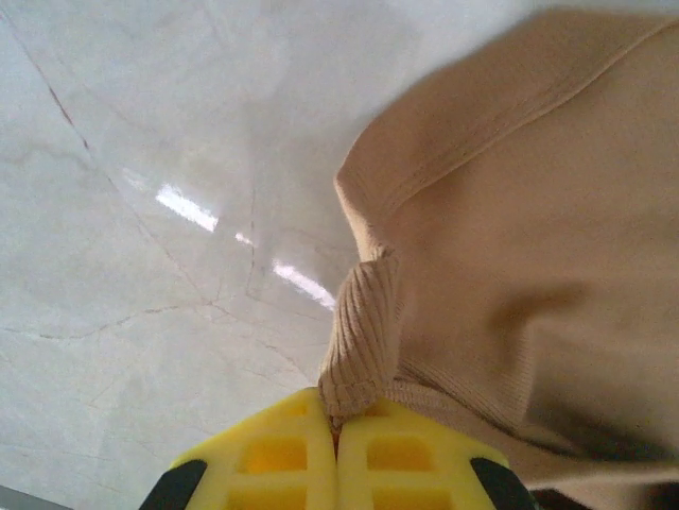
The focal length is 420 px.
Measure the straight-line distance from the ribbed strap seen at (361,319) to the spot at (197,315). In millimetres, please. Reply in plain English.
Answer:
In the real scene, the ribbed strap seen at (361,319) and the spot at (197,315) are separated by 84 millimetres, point to point.
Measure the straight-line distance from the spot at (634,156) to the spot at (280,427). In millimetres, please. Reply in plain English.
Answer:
In the real scene, the spot at (634,156) and the spot at (280,427) are separated by 124 millimetres, point to point.
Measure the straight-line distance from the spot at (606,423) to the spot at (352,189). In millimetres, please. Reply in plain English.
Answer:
In the real scene, the spot at (606,423) and the spot at (352,189) are separated by 136 millimetres, point to point.
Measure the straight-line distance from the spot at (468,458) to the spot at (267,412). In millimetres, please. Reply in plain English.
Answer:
In the real scene, the spot at (468,458) and the spot at (267,412) are separated by 36 millimetres, point to point.
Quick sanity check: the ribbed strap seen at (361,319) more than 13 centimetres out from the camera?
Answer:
no
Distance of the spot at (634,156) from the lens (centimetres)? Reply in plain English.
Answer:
The camera sees the spot at (634,156) at a depth of 12.1 centimetres.
